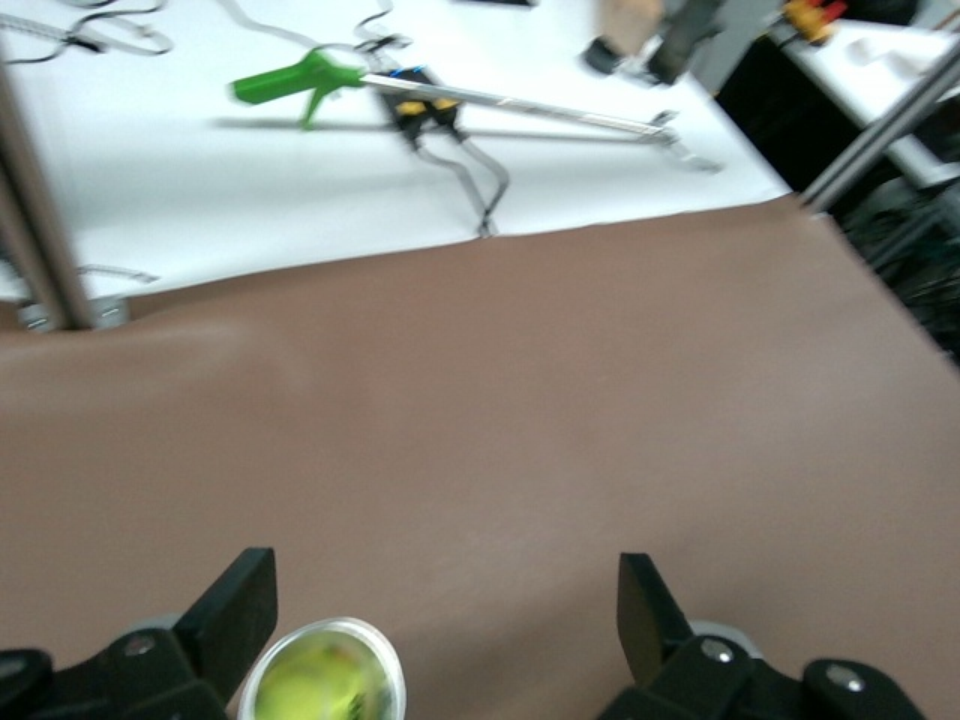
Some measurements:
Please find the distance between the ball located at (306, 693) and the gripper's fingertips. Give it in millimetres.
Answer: 189
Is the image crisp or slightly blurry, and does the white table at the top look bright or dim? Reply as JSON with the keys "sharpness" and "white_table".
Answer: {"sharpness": "slightly blurry", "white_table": "bright"}
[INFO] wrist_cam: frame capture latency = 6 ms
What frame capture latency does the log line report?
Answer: The log line reports a frame capture latency of 6 ms.
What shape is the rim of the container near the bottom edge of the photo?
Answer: Round, like a circle
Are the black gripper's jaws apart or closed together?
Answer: Apart
